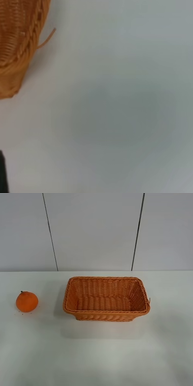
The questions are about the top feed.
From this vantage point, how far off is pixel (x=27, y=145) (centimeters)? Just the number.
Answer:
41.2
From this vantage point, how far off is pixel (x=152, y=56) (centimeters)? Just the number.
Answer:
48.3
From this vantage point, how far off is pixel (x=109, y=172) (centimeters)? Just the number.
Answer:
37.5
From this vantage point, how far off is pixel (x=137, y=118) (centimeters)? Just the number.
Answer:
41.5
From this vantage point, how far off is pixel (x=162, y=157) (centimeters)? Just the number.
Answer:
37.7
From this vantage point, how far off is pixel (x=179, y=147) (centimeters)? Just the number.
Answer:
38.2
